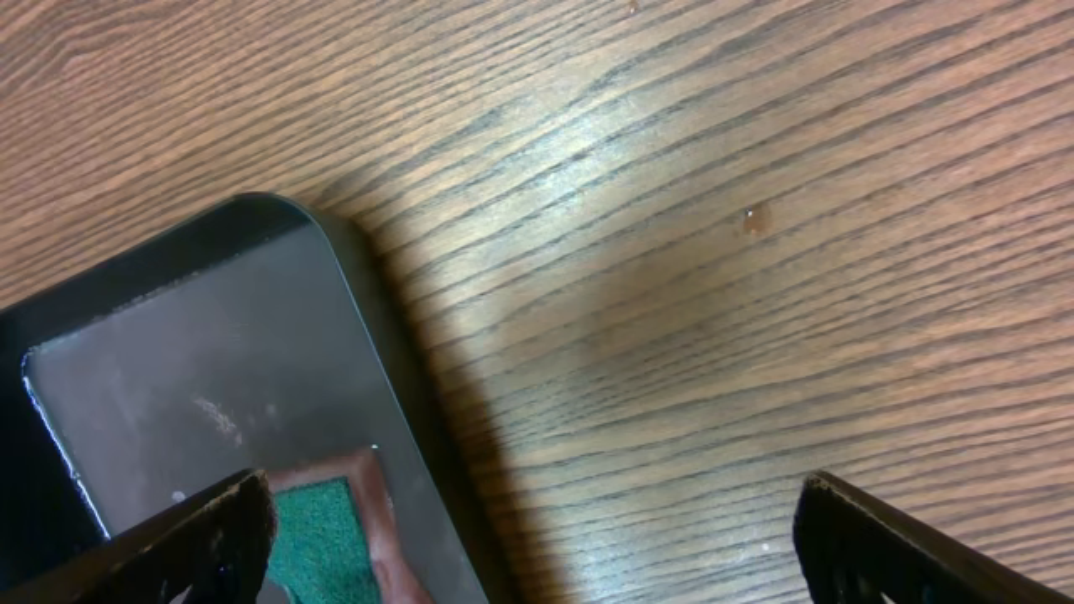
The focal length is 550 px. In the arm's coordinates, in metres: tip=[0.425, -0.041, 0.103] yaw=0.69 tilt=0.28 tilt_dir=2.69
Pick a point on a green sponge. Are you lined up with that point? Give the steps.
Green sponge: at (319, 561)
Going straight down, the gripper lands at: (568, 343)
Offset right in the image ≈ -0.096 m
Offset up in the image ≈ -0.087 m
Image right, in the arm's axes = (cos(yaw), sin(yaw)) = (cos(0.69), sin(0.69)) = (0.771, 0.637)
Image up, in the arm's axes = (-sin(yaw), cos(yaw)) = (-0.637, 0.771)
Move = offset right × image right + offset up × image up = -0.096 × (0.771, 0.637) + (-0.087) × (-0.637, 0.771) = (-0.019, -0.128) m
Goal = tip + move = (0.425, -0.041) + (-0.019, -0.128) = (0.406, -0.169) m
Distance to move = √((-0.019)² + (-0.128)²) = 0.129 m
Lined up (within 0.02 m)? 0.129 ≥ 0.02, so no
